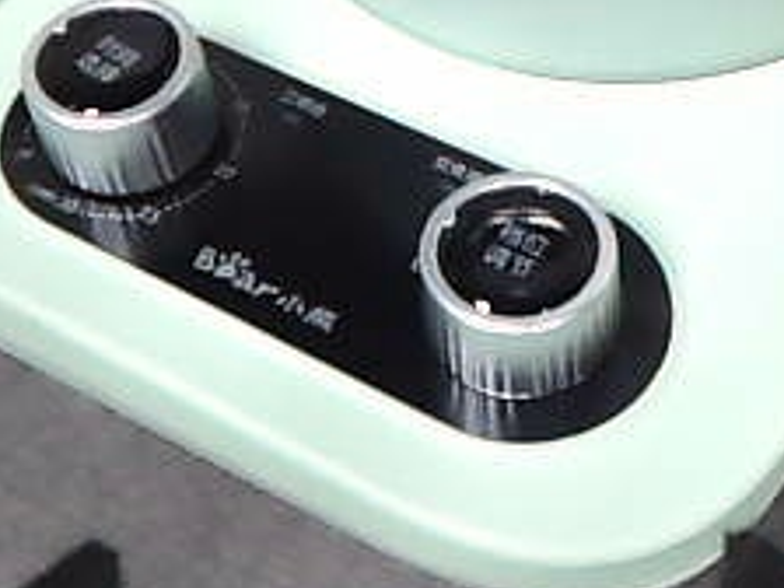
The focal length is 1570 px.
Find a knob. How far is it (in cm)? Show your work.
Pixel: (516, 253)
Edges: (518, 176), (518, 397)
Apparent size = 397 - 176 = 221 px
True size ≈ 3.7 cm
Depth = focal length * true size / apparent size = 1570 * 3.7 / 221 = 26.3 cm
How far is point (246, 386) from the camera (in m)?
0.269
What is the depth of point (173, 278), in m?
0.283
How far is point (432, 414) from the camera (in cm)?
26.2
